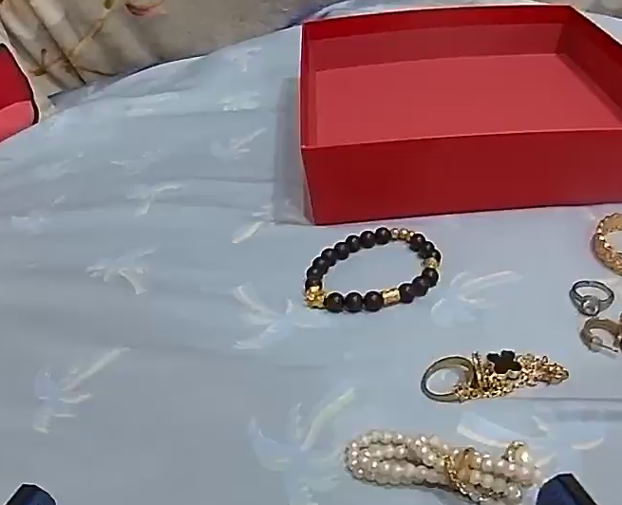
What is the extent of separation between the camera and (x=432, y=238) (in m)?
0.29

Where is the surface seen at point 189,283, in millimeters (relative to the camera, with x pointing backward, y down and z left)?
(-281, 15, 59)

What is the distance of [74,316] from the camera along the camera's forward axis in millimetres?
269

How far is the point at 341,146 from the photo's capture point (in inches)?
11.37

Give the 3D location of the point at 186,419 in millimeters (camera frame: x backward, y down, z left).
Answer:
(-203, 60, 45)

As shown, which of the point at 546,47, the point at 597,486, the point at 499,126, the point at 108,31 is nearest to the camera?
the point at 597,486

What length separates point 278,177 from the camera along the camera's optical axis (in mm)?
376

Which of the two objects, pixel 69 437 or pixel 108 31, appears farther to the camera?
pixel 108 31

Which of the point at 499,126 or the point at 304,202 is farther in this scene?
the point at 499,126

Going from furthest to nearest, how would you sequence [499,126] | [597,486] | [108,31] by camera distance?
1. [108,31]
2. [499,126]
3. [597,486]

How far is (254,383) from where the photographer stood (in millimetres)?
217

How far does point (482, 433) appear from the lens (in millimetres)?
182

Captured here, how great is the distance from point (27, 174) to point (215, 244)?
0.805 feet

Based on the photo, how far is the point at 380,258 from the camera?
0.28 meters

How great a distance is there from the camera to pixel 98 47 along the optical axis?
621 mm

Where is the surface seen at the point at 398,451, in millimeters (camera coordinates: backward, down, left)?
(-176, 62, -28)

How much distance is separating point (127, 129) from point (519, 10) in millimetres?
359

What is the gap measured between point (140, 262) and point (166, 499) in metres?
0.16

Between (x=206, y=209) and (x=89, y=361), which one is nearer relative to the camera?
(x=89, y=361)

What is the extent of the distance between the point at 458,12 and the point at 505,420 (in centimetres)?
39.3

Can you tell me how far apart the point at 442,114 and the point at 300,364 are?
253mm

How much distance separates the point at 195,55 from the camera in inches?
24.62

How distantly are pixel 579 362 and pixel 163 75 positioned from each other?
50.7 centimetres
